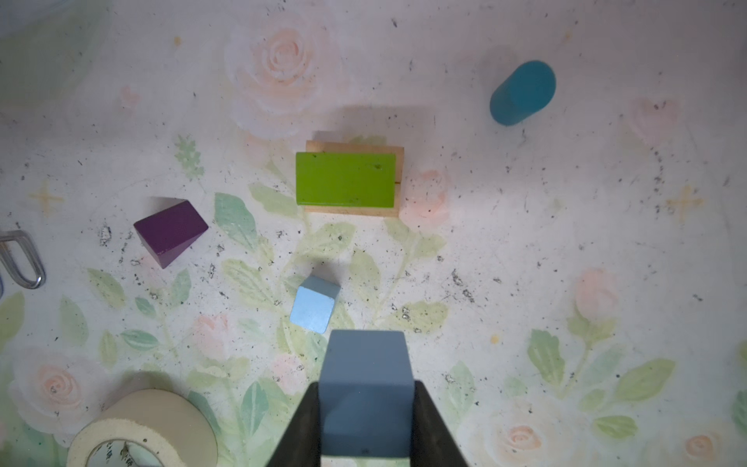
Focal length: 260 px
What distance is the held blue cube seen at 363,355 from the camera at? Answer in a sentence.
That's 9.4cm.
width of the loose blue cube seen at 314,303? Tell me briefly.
Probably around 3.0cm.
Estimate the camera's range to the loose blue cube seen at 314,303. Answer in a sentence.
The loose blue cube seen at 314,303 sits about 20.1cm away.
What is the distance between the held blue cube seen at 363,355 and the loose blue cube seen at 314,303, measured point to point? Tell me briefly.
Looks like 11.4cm.
